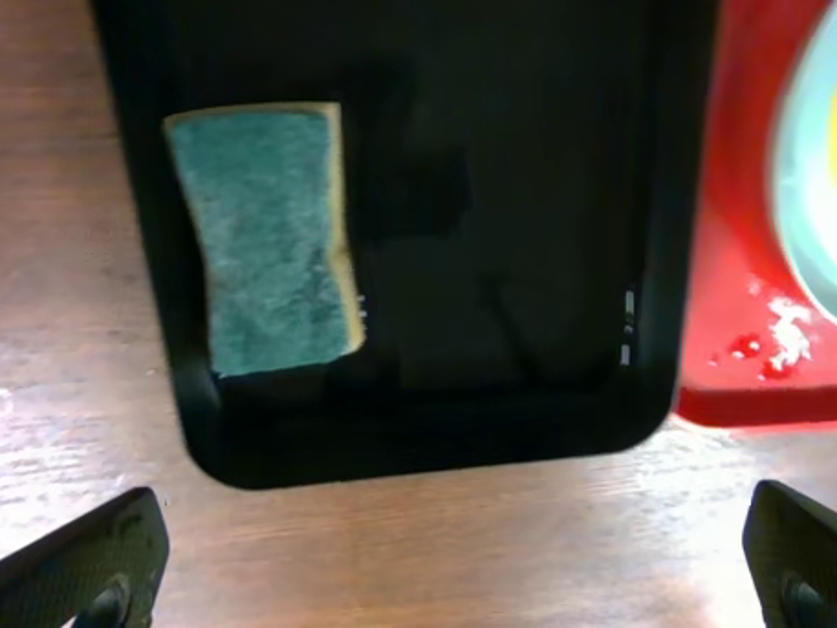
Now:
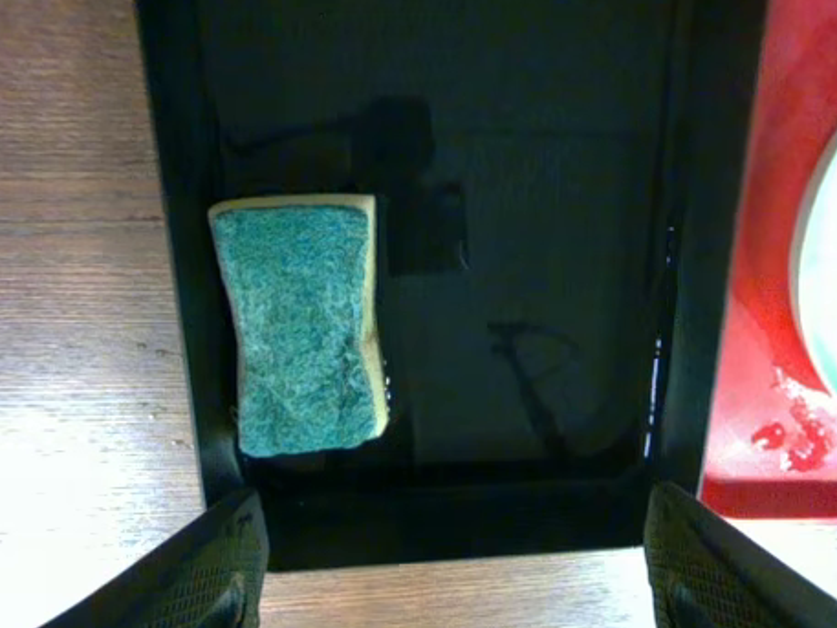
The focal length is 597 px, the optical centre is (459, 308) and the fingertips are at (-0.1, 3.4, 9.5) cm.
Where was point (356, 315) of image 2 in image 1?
[324, 226]
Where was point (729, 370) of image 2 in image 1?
[703, 282]
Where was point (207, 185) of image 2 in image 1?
[163, 98]
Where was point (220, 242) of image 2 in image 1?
[178, 151]
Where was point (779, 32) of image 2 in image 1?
out of view
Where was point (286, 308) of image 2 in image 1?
[251, 219]
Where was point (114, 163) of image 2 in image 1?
[63, 77]
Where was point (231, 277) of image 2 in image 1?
[192, 189]
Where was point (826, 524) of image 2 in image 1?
[804, 431]
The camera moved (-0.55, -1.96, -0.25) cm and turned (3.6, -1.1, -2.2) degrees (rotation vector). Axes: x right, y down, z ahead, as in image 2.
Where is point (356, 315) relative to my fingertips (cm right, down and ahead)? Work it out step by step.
Match in image 1: (324, 226)
Lens distortion: small
Without the rotation = (324, 226) rotated by (-3.6, 1.1, 2.2) degrees = (339, 259)
Parallax in y = 259 - 315 = -56 px
Pixels from centre = 259 - 308 = -49 px
Depth = (focal length · move down - pixels from centre · move ahead) / parallax = (597 · (-1.96) - (-49) · (-0.25)) / (-56) = (-1170.12 - 12.25) / (-56) = -1182.37 / (-56) = 21.1 cm
Right of the camera = (x - centre x) · depth / focal length = (356 - 459) · 21.1 / 597 = -3.6 cm
Down from the camera = (y - centre y) · depth / focal length = (315 - 308) · 21.1 / 597 = 0.2 cm
From the fingertips = (right, down, depth) - fingertips = (-3.6, 0.2, 21.1) - (-0.1, 3.4, 9.5) = (-3.5, -3.2, 11.6) cm
Between the fingers? no
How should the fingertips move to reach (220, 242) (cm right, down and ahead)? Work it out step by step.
Match in image 1: (178, 151)
Lens distortion: small
Without the rotation = (178, 151) rotated by (-3.6, 1.1, 2.2) degrees = (201, 182)
Parallax in y = 182 - 242 = -60 px
Pixels from centre = 182 - 308 = -126 px
Depth = (focal length · move down - pixels from centre · move ahead) / parallax = (597 · (-1.96) - (-126) · (-0.25)) / (-60) = (-1170.12 - 31.5) / (-60) = -1201.62 / (-60) = 20.0 cm
Right of the camera = (x - centre x) · depth / focal length = (220 - 459) · 20.0 / 597 = -8.0 cm
Down from the camera = (y - centre y) · depth / focal length = (242 - 308) · 20.0 / 597 = -2.2 cm
From the fingertips = (right, down, depth) - fingertips = (-8.0, -2.2, 20.0) - (-0.1, 3.4, 9.5) = (-7.9, -5.6, 10.5) cm
Between the fingers? no
